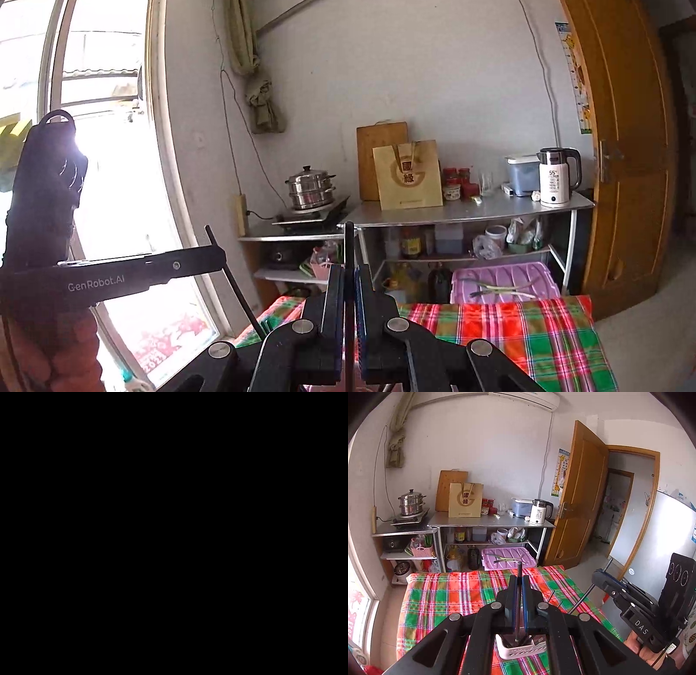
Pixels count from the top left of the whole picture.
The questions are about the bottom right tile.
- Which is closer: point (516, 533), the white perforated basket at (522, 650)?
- The white perforated basket at (522, 650).
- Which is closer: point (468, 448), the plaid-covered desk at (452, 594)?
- The plaid-covered desk at (452, 594).
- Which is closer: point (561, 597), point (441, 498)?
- Point (561, 597).
